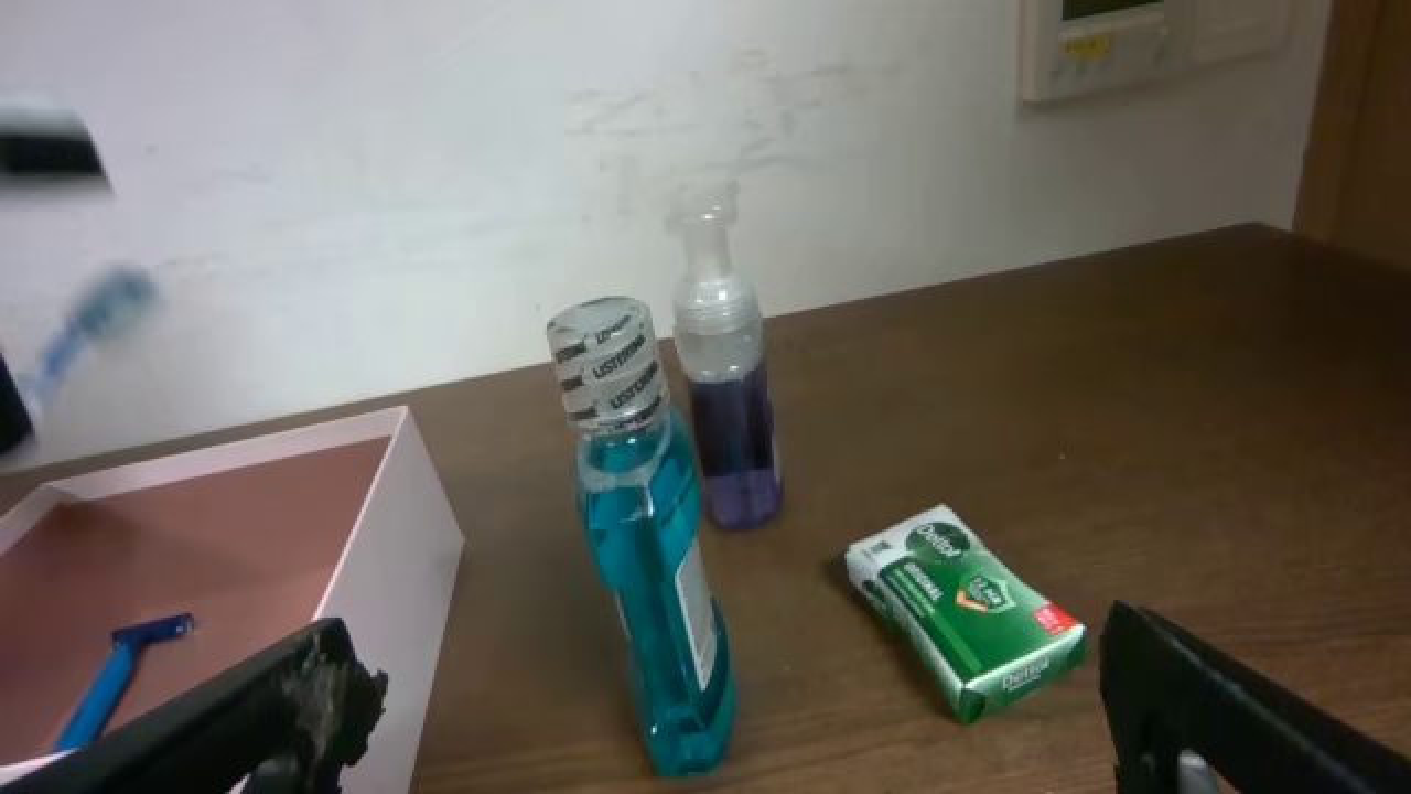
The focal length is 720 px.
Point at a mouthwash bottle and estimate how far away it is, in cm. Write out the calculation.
Pixel: (640, 495)
Opposite edges: (591, 547), (697, 527)
Span in pixels = sqrt((697 - 591)^2 + (547 - 527)^2) = 108 px
Real span: about 3.4 cm
Depth = focal length * real span / span in pixels = 720 * 3.4 / 108 = 22.7 cm
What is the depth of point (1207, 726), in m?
0.07
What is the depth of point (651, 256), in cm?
59.6
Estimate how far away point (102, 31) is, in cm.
49.2
